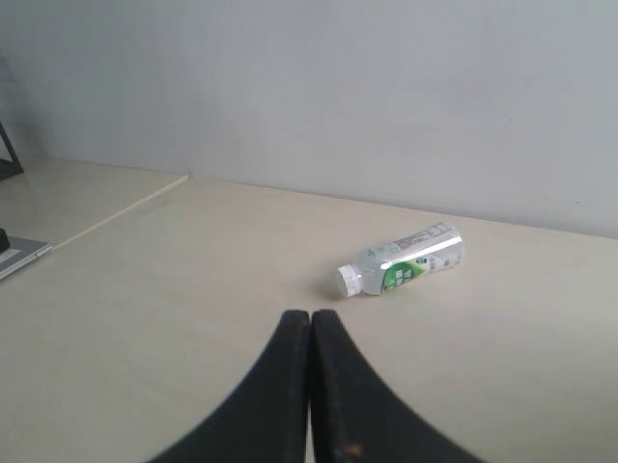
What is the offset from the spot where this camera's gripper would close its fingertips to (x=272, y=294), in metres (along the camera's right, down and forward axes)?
(-0.051, 0.084, 0.567)

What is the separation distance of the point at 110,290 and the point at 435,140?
573 millimetres

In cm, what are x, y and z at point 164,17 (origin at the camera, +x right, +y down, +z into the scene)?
(-28.3, -38.9, 95.4)

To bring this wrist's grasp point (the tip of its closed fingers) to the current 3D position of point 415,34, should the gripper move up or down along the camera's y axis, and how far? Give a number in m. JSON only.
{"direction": "up", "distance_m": 0.296}

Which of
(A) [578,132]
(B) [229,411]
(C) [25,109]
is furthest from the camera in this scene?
(C) [25,109]

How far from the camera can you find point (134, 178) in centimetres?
122.3

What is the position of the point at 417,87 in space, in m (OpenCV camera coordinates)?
(0.171, -0.195, 0.740)

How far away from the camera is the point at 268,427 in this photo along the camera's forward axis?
2.72 inches

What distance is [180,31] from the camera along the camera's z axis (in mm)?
951

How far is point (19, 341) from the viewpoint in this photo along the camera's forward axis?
67.9cm

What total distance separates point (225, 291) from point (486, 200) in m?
0.438

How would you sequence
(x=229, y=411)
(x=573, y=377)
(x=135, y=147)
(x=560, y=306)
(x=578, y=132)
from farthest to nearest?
(x=135, y=147) > (x=578, y=132) > (x=560, y=306) > (x=573, y=377) > (x=229, y=411)

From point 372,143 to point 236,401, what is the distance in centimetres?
78.5

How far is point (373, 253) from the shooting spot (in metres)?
0.626

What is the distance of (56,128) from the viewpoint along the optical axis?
4.634 feet

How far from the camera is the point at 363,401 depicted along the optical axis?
0.077m

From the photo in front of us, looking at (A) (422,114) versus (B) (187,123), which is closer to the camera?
(A) (422,114)

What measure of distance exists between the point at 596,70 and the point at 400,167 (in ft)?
1.045

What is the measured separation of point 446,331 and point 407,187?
0.332m

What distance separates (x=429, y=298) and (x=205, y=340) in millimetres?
297

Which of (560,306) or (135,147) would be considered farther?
(135,147)

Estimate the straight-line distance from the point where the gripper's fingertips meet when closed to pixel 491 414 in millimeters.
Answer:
414

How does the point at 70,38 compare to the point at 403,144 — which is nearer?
the point at 403,144

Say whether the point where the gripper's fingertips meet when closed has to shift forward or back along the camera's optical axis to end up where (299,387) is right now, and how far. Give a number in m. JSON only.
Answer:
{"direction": "back", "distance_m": 0.036}

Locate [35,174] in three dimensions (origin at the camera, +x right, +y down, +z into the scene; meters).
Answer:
(-0.788, -0.113, 1.393)

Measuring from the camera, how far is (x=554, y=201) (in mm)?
714

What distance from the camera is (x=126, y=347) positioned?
63.2 cm
